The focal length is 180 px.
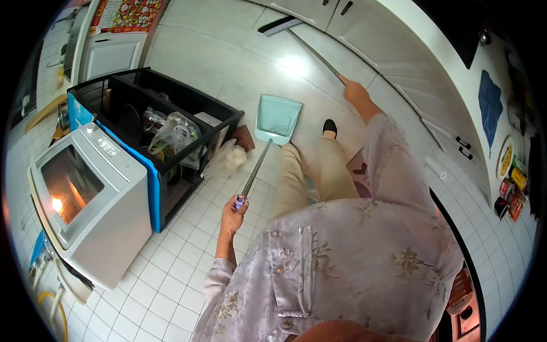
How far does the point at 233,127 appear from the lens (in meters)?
1.109

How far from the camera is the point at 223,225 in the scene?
45.5 cm

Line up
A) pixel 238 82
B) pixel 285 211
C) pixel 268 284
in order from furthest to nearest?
pixel 238 82
pixel 285 211
pixel 268 284

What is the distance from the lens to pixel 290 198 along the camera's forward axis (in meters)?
0.746

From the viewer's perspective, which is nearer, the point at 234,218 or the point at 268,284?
the point at 268,284

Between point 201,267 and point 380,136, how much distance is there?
0.838 m

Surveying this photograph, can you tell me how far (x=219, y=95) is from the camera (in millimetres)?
1060

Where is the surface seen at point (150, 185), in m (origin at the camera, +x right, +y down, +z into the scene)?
(-0.399, 0.026, 0.465)

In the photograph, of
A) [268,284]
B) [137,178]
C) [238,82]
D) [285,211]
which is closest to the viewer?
[268,284]

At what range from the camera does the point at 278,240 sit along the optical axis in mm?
289

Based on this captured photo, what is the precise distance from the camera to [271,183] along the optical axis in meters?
1.401

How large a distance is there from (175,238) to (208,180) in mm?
469

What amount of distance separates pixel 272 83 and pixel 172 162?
0.799 m

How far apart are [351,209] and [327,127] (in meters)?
0.909

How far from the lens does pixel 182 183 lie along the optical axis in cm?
94.3

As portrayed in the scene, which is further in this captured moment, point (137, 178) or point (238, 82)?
point (238, 82)

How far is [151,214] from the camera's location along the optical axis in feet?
1.848

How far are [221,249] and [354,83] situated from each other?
63.7cm

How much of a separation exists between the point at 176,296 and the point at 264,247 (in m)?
0.597

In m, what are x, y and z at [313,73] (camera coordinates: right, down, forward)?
(0.240, -0.633, 0.921)

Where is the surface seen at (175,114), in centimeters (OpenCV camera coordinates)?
(-46.1, -29.5, 69.4)

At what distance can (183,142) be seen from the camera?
66.5 centimetres
